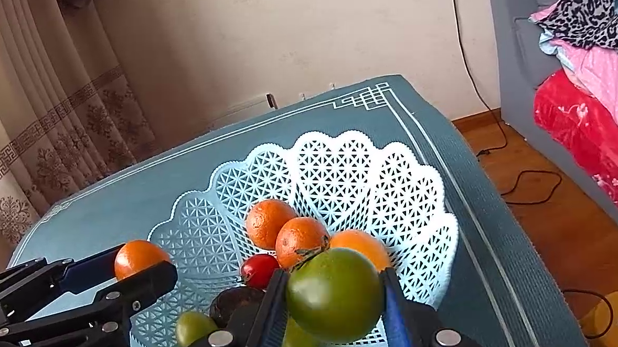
### Compared with the big orange @ (137, 255), which side edge of the frame is the green fruit @ (336, 292) farther from, left or right?
Left.

### Turn the picture a quarter turn clockwise: would the big orange @ (137, 255) be below or above the green fruit @ (336, 292)?
Above.

